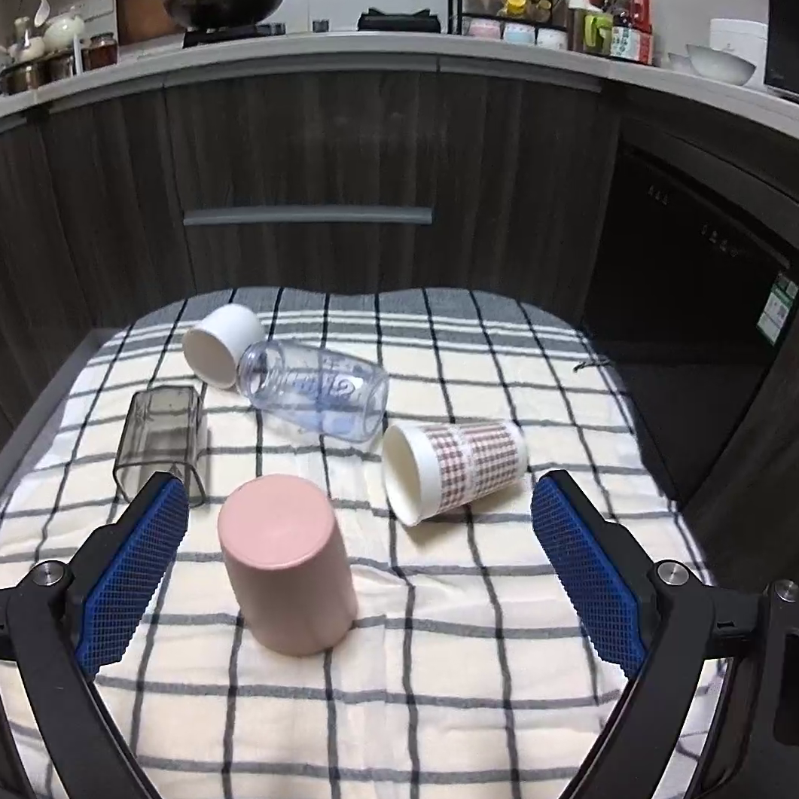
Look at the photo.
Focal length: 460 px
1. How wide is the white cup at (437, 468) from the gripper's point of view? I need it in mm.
Roughly 57 millimetres.
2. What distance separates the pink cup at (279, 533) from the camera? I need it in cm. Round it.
Depth: 20 centimetres.
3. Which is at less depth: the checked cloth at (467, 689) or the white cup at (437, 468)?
It's the checked cloth.
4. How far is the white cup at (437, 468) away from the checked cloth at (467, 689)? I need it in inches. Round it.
Close to 6 inches.
